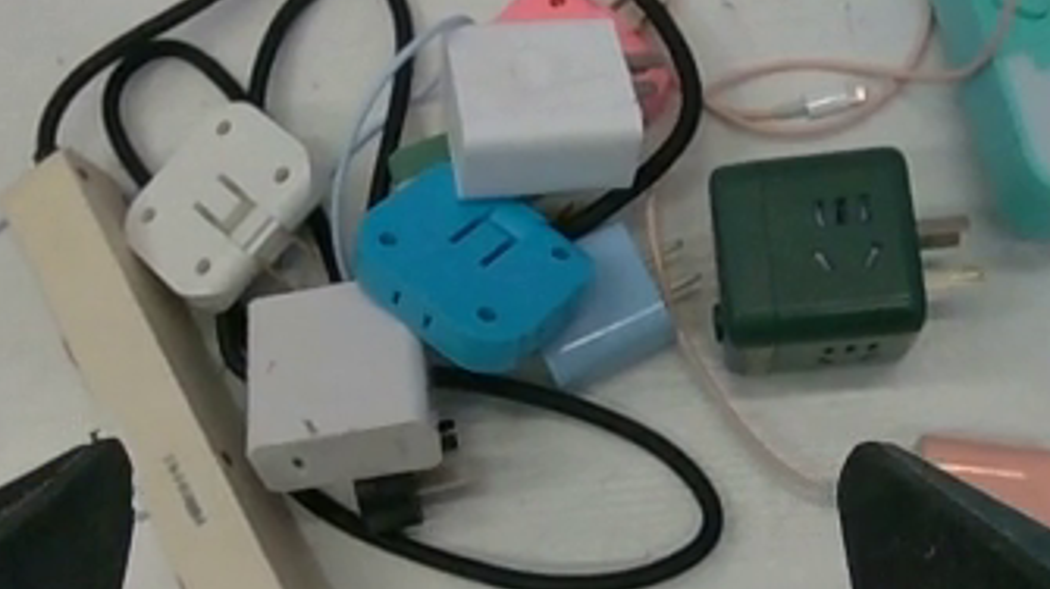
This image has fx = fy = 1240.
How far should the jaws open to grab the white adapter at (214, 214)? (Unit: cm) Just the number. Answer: 6.2
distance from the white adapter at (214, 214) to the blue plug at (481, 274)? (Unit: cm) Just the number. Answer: 10.0
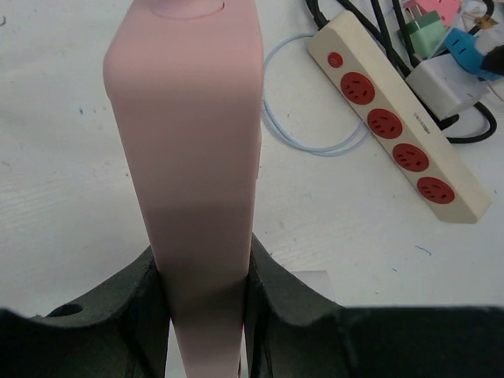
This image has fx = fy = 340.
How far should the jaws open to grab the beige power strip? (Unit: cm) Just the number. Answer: 5.1
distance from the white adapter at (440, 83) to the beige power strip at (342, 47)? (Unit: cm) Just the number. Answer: 10.3
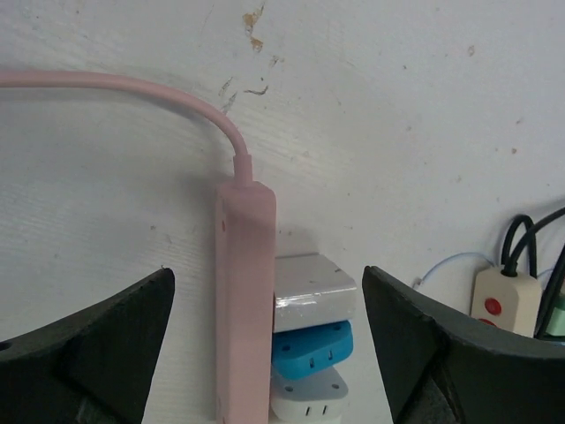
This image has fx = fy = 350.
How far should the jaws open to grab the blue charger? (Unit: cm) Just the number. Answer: 2.6
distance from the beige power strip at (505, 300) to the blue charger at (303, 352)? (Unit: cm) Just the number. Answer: 21.6
